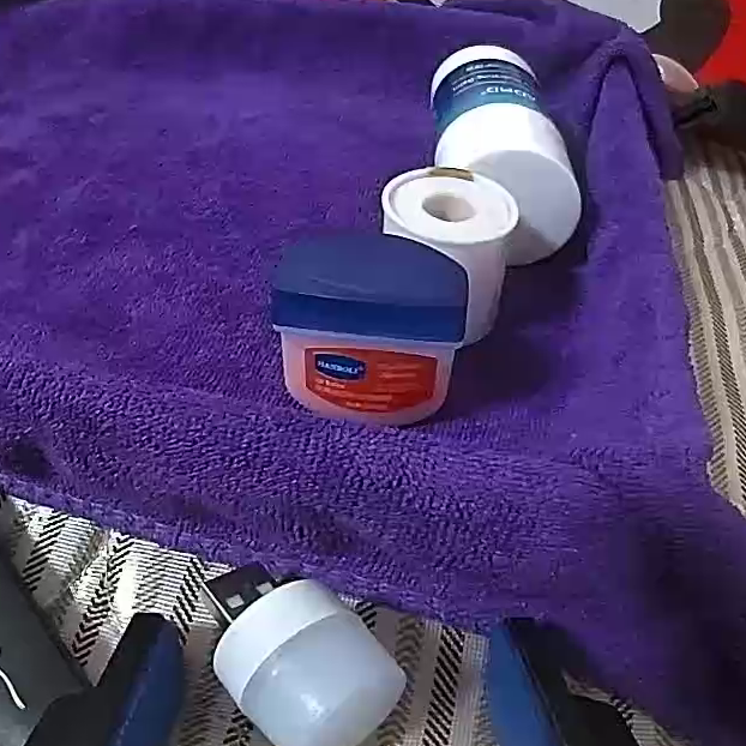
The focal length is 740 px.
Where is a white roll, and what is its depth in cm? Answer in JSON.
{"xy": [453, 214], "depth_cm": 15.7}
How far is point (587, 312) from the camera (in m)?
0.165
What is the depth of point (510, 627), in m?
0.109
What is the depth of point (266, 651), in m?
0.104
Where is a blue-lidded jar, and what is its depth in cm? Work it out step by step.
Position in the image: (367, 311)
Edges: (271, 317), (461, 337)
Apparent size = √((461 - 271)² + (337 - 317)²) = 191 px
Physical size ≈ 3.5 cm
Depth = focal length · physical size / apparent size = 740 · 3.5 / 191 = 13.6 cm
